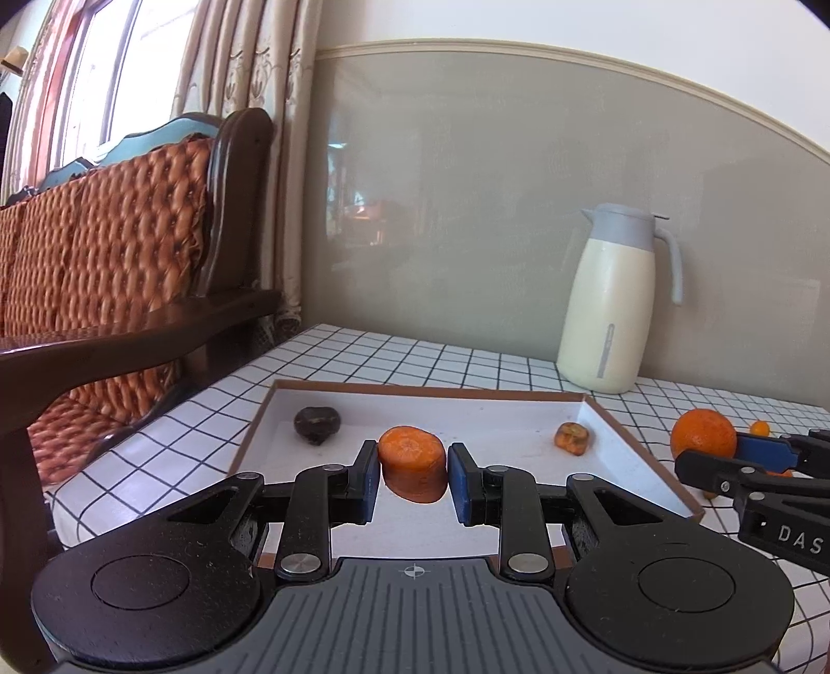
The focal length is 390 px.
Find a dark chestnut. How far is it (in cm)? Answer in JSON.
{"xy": [317, 424], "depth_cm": 33.0}
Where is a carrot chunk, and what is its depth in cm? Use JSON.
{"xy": [413, 469], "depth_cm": 12.9}
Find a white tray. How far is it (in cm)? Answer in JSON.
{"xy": [644, 457], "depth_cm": 29.3}
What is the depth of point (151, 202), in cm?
54.2
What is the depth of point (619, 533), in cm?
6.5
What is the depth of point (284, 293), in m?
0.70
